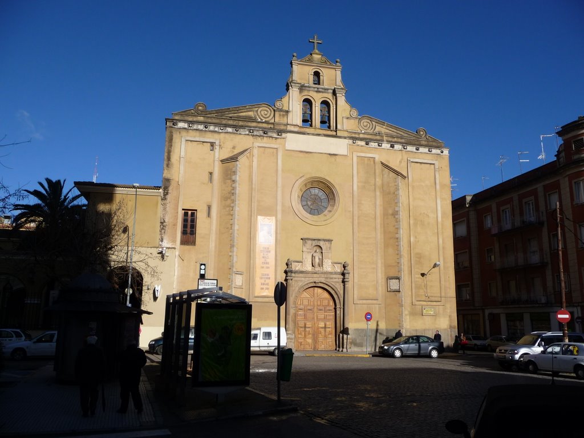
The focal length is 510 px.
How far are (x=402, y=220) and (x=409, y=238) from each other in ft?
3.87

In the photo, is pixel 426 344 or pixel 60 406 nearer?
pixel 60 406

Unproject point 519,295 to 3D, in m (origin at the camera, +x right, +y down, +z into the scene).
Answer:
(17.46, 5.85, 38.97)

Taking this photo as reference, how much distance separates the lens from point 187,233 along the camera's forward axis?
28.9m

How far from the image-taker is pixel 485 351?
122 ft

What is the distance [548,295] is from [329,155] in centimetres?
1899

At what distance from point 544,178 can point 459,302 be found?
14.0 m

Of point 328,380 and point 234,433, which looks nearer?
point 234,433

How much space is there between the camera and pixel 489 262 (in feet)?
140

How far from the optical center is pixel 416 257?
31.5 meters

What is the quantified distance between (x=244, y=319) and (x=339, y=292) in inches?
770

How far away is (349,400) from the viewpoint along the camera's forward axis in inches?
460

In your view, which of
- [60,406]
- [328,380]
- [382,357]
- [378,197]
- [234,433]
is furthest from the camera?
[378,197]

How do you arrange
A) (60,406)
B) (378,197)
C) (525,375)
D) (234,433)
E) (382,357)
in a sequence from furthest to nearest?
(378,197) > (382,357) > (525,375) > (60,406) > (234,433)

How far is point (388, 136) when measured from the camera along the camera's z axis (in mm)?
33312

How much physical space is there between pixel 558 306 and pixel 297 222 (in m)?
19.6

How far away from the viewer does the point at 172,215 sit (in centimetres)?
2875

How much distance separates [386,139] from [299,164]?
6.24 m

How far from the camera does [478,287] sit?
143 ft

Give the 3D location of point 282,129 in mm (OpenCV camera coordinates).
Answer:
(-621, -5554, 31562)

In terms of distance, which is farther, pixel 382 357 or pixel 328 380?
pixel 382 357

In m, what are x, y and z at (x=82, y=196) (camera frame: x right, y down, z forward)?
(-12.79, -1.38, 31.03)

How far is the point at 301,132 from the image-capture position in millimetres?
31906
